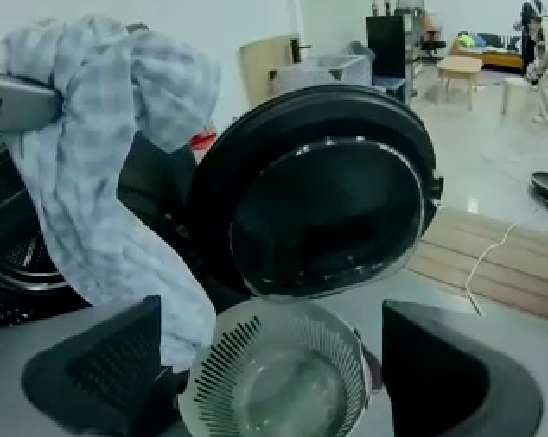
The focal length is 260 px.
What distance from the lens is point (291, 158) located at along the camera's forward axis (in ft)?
1.123

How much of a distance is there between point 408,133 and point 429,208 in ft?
0.560

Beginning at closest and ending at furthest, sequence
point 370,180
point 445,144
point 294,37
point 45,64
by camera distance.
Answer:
1. point 45,64
2. point 370,180
3. point 294,37
4. point 445,144

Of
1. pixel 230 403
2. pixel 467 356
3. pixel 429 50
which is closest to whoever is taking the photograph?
pixel 467 356

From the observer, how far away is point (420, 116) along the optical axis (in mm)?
2497

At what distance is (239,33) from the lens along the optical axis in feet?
4.185

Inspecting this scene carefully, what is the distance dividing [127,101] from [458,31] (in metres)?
5.907

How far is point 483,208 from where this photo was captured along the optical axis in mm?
1349

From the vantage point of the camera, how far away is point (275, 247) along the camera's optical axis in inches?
17.87

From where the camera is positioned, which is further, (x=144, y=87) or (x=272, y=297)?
(x=272, y=297)

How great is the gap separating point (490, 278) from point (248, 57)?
5.443ft

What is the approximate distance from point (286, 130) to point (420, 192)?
25.9 cm

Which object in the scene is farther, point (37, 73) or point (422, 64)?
point (422, 64)

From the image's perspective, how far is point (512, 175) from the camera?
1501 mm

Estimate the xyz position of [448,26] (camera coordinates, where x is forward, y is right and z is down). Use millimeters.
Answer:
(3517, 3319, -3457)

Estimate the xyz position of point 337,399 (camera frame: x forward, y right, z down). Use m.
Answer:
(0.617, 0.164, 0.476)

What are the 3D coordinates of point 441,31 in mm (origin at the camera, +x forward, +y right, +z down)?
(3646, 3225, -3411)

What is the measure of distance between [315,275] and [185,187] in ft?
1.007

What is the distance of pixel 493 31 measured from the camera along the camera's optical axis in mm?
3068

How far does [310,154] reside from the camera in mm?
343

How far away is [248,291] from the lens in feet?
1.795

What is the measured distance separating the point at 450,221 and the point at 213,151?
50.48 inches

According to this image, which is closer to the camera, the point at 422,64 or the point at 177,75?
the point at 177,75
